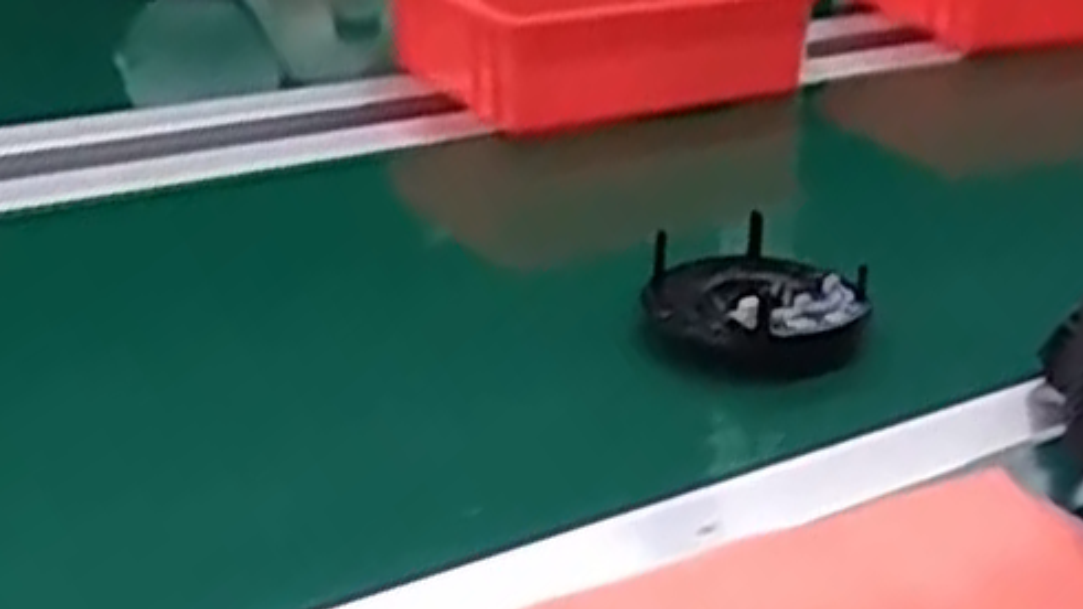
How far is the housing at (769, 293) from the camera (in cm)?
70.2
